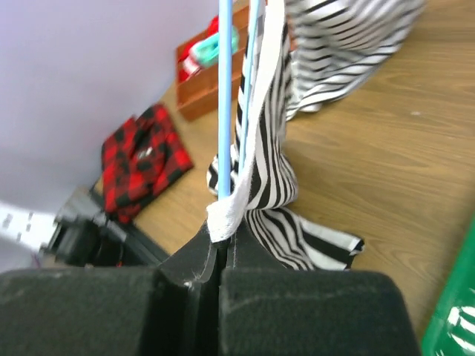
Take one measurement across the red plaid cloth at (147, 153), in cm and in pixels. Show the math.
Physical span: about 21.9 cm
Edge pixels: (103, 193), (174, 130)
Span in the image = sqrt((174 - 103)^2 + (193 - 130)^2) = 95 px
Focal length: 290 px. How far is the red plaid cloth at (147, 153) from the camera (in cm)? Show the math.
Distance from the camera = focal length * physical span / span in the image = 290 * 21.9 / 95 = 66.9 cm
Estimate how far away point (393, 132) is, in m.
0.459
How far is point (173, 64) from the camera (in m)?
0.864
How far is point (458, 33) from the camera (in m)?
0.488
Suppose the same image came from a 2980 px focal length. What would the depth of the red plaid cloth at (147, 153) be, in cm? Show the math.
Distance from the camera = focal length * physical span / span in the image = 2980 * 21.9 / 95 = 687.0 cm
